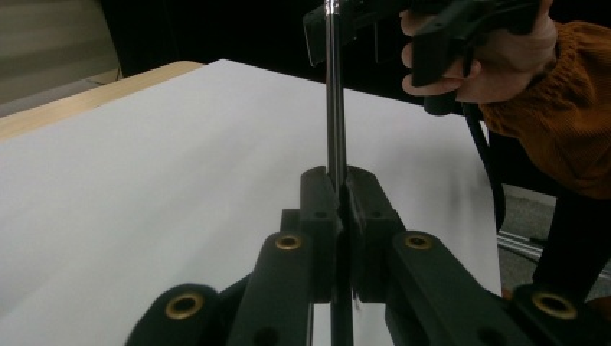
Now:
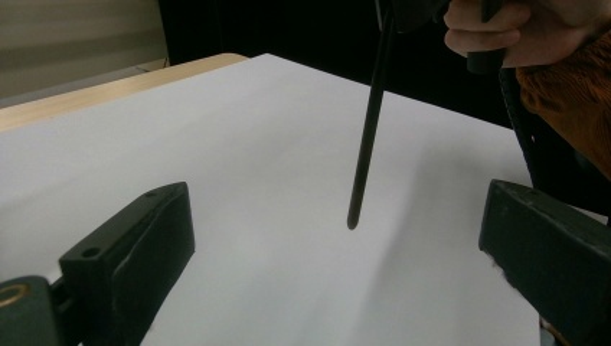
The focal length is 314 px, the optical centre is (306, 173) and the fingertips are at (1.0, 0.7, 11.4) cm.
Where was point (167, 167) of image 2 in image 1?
[126, 189]
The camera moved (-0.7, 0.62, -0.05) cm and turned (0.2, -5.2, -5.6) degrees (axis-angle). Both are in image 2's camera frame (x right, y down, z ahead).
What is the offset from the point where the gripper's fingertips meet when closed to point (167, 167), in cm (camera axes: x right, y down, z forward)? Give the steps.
In image 1: (126, 189)
Lens distortion: small
Without the rotation = (126, 189) rotated by (-0.2, 5.2, 5.6) degrees = (161, 174)
Parallax in y = 174 − 167 = 7 px, too small to triangulate
Depth ≈ 30.5 cm
Right of the camera = (x − centre x) × depth ÷ focal length = (167 − 306) × 30.5 ÷ 314 = -13.5 cm
Down from the camera = (y − centre y) × depth ÷ focal length = (167 − 173) × 30.5 ÷ 314 = -0.6 cm
From the fingertips = (right, down, depth) − fingertips = (-13.5, -0.6, 30.5) − (1.0, 0.7, 11.4) = (-14.5, -1.3, 19.1) cm
Between the fingers? no
